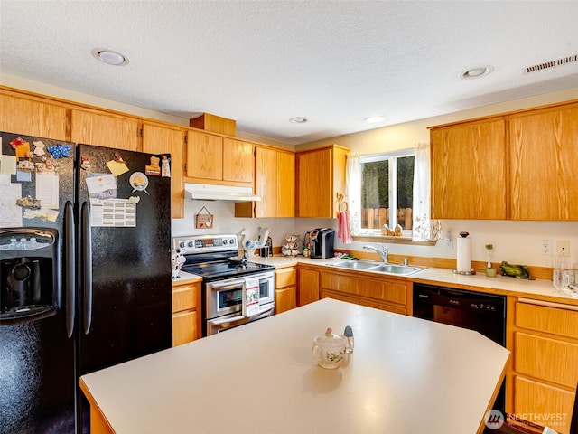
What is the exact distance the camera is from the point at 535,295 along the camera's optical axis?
6.58 ft

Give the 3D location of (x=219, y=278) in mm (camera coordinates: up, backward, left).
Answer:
(-515, -2602, 592)

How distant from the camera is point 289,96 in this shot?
248cm

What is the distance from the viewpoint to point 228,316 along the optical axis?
264 centimetres

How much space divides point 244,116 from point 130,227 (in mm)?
1565

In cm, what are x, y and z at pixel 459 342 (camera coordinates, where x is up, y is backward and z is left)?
(-53, -130, -72)

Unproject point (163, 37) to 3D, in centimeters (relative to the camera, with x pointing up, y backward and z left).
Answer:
(96, -166, 68)

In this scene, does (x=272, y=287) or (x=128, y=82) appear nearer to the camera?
(x=128, y=82)

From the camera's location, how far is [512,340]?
2080 millimetres

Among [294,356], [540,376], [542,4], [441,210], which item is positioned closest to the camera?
[294,356]

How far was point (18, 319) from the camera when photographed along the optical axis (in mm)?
1549

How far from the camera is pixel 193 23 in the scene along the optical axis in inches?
61.1

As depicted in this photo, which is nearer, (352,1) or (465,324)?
(352,1)

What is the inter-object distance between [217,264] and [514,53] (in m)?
2.86

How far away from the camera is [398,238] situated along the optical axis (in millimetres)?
3230

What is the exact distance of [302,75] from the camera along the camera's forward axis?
2.12 metres

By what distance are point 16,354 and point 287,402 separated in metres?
1.56

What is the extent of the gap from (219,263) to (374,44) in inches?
94.6

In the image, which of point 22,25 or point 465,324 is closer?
point 22,25

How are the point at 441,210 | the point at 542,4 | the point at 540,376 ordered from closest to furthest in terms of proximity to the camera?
the point at 542,4
the point at 540,376
the point at 441,210

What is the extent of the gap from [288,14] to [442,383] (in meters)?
1.66

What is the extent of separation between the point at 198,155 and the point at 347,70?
1.50m

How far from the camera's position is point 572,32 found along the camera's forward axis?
5.25 feet
